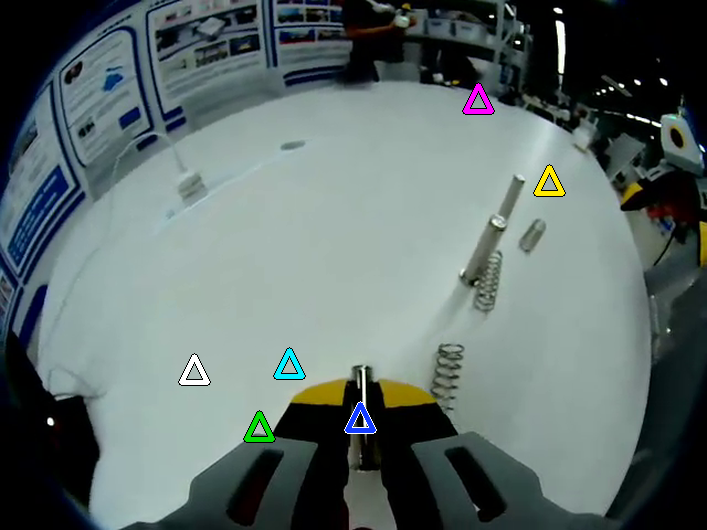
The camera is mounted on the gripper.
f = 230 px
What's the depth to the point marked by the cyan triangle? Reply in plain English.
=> It's roughly 12.7 centimetres from the lens.
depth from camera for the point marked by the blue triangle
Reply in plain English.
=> Looks like 10.0 centimetres.
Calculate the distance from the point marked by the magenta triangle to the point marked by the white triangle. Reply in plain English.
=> About 140.9 centimetres apart.
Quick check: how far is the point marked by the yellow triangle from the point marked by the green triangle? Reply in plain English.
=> Estimated: 48.8 centimetres.
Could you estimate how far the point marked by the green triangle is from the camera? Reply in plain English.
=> 10.2 centimetres.
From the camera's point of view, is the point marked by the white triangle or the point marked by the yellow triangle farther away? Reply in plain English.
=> My answer is the point marked by the yellow triangle.
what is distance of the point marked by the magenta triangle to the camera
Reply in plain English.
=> I'd say 84.6 centimetres.
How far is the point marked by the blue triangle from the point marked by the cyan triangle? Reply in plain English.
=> About 5.3 centimetres.
